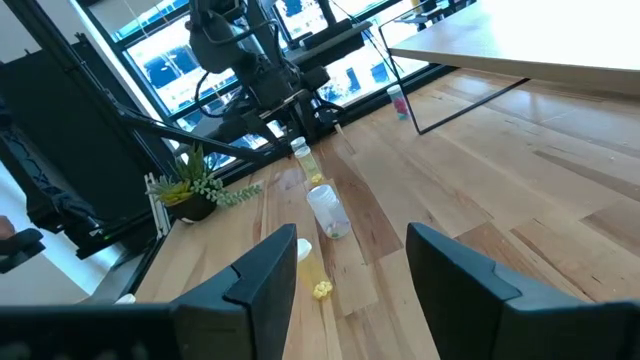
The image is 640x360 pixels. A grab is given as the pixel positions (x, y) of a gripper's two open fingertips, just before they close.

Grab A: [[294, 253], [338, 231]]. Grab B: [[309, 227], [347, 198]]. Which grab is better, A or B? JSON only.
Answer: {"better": "B", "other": "misses"}

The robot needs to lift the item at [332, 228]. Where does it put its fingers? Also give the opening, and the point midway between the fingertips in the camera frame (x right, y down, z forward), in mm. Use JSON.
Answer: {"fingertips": [[309, 223], [348, 201]], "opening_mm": 53, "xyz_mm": [3, 38, 386]}

